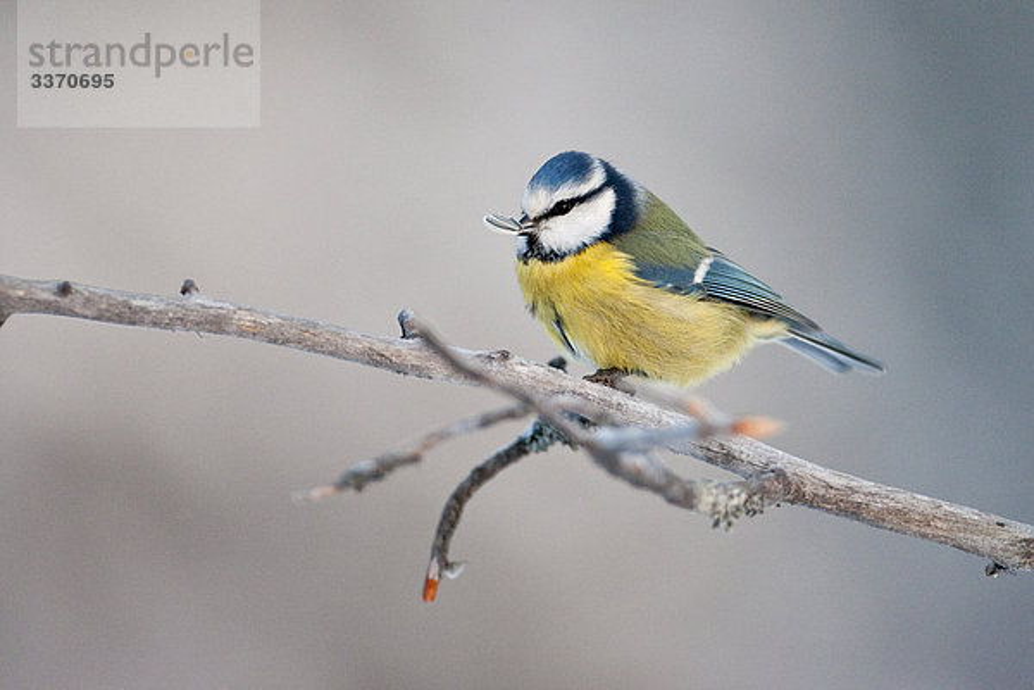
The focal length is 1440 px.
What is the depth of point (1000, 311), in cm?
53.8
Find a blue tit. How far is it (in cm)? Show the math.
Pixel: (643, 283)
Opposite edges: (492, 214), (881, 370)
Apparent span = sqrt((881 - 492)**2 + (370 - 214)**2) = 419 px
True span ~ 13.4 cm
Distance = focal length * true span / apparent span = 1440 * 13.4 / 419 = 46.1 cm
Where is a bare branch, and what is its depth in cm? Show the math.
Pixel: (471, 485)
Opposite edges: (424, 599), (540, 420)
Apparent span = sqrt((540 - 424)**2 + (599 - 420)**2) = 213 px
True span ~ 5.3 cm
Distance = focal length * true span / apparent span = 1440 * 5.3 / 213 = 35.8 cm
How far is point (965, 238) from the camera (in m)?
0.546
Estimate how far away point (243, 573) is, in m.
0.492
